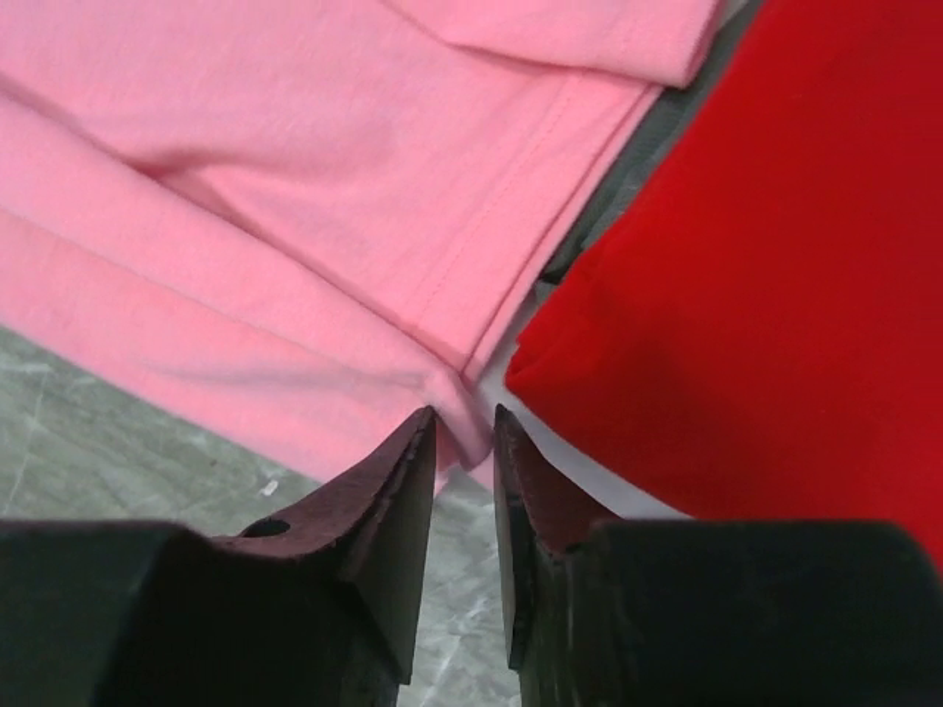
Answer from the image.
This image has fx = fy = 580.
Operator: Horizontal position check: is the folded red t-shirt @ 766,265 right or left of the pink t-shirt @ 295,192 in the image?
Robot: right
Operator: Tell me whether the pink t-shirt @ 295,192 has to head closer to the camera or farther from the camera to reach the folded red t-shirt @ 766,265.
Robot: closer
